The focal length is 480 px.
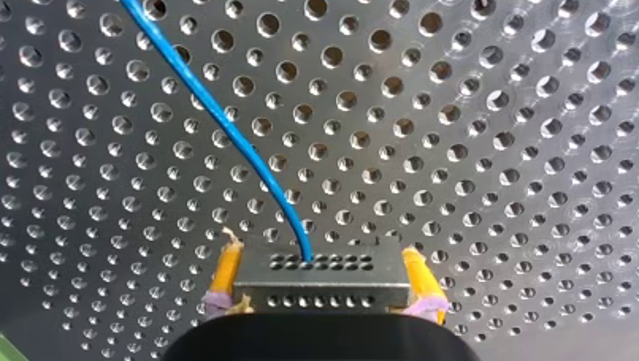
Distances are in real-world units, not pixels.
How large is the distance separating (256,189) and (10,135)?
0.112m

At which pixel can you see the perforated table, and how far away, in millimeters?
(492, 148), 215 millimeters

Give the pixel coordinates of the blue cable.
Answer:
(216, 114)

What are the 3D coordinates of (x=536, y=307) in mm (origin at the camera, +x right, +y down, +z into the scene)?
(122, 72, 269)

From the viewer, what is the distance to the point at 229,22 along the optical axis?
188 millimetres

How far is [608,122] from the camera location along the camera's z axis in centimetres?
20.4

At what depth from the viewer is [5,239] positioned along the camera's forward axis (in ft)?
0.845

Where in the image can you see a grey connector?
[319, 279]

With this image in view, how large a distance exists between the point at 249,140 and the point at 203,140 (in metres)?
0.021

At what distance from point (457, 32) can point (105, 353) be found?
0.284 meters

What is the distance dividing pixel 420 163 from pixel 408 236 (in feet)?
0.141

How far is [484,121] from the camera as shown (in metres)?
0.207

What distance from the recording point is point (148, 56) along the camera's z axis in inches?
7.75

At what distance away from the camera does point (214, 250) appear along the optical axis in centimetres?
25.5

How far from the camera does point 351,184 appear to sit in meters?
0.229

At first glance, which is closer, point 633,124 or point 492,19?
point 492,19

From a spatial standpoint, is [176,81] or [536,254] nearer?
[176,81]

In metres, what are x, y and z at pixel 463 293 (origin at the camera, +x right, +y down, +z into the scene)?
(0.080, 0.063, 0.266)

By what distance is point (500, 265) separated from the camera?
0.253m

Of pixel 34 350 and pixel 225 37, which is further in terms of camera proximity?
pixel 34 350
